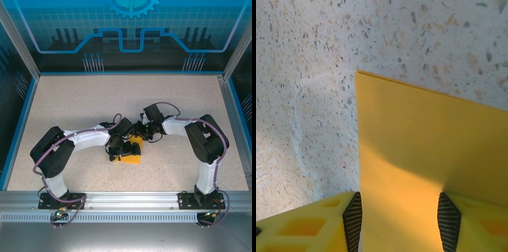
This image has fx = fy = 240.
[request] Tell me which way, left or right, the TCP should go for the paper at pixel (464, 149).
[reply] right
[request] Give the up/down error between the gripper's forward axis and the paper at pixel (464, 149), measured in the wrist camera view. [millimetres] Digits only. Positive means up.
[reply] 27
